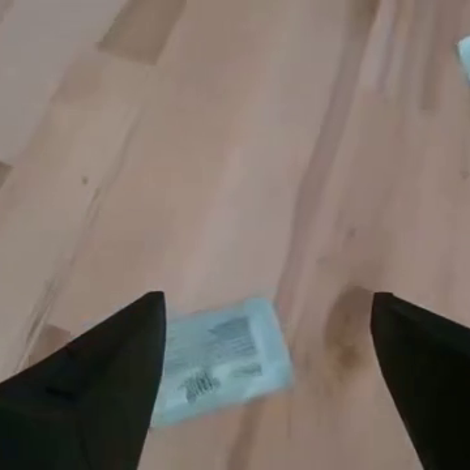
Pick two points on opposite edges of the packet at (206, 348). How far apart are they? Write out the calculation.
Physical span ~ 3.5 cm
Edges: (195, 312), (225, 407)
Apparent span = sqrt((225 - 195)**2 + (407 - 312)**2) = 100 px
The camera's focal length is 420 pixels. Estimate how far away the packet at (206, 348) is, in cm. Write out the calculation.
Depth = focal length * physical span / apparent span = 420 * 3.5 / 100 = 14.7 cm
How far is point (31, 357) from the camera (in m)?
0.15
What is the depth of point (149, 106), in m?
0.19
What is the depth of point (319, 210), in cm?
17.5
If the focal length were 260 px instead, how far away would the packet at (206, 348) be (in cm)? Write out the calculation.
Depth = focal length * physical span / apparent span = 260 * 3.5 / 100 = 9.1 cm
